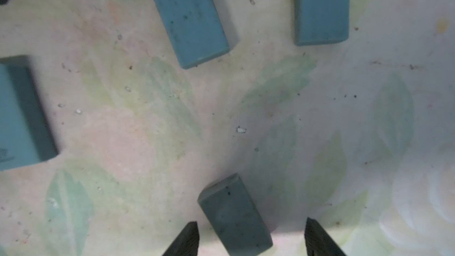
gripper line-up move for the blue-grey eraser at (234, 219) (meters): left: 0.007 / up: 0.002
